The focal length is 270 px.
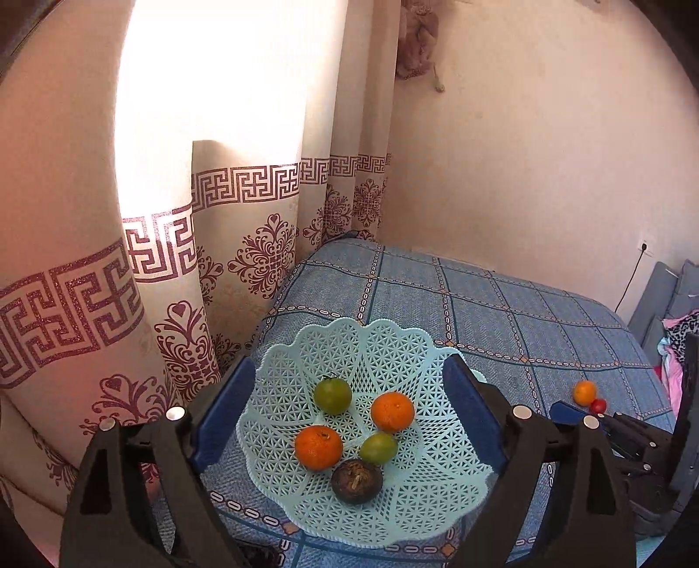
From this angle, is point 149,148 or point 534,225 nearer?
point 149,148

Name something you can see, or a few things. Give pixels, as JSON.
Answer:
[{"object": "small red round fruit", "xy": [599, 405]}]

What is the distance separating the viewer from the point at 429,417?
0.778 ft

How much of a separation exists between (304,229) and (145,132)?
402 millimetres

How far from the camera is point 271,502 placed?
0.16m

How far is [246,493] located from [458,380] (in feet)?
0.62

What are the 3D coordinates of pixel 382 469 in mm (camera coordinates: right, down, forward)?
(31, 158, 192)

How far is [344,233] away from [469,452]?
0.57 meters

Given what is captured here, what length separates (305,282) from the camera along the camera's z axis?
1.368 ft

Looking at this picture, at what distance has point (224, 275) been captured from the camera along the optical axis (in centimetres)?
37.6

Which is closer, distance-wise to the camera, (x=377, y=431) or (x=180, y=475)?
(x=180, y=475)

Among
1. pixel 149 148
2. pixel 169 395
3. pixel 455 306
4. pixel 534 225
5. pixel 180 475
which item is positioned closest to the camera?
pixel 180 475

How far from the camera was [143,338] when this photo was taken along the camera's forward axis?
0.12 metres

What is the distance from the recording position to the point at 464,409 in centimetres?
8.6

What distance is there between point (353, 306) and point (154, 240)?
0.922 ft

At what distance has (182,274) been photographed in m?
0.17

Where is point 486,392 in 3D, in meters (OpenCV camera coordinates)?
(0.049, 0.037, 0.080)

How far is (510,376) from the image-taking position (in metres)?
0.30
